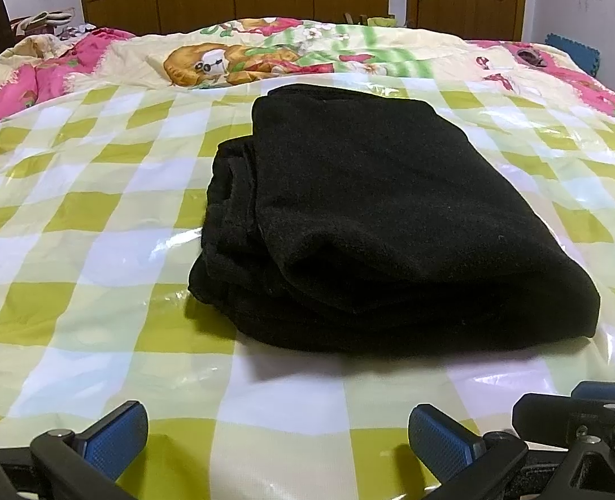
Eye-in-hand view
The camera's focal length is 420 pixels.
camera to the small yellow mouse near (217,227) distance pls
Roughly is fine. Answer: I can't answer that: there isn't a small yellow mouse in the photo.
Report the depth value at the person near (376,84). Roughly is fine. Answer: This photo doesn't show any person.
Tell which is farther away: the green-and-white checked plastic sheet near (20,255) or the spot at pixel (232,52). Answer: the spot at pixel (232,52)
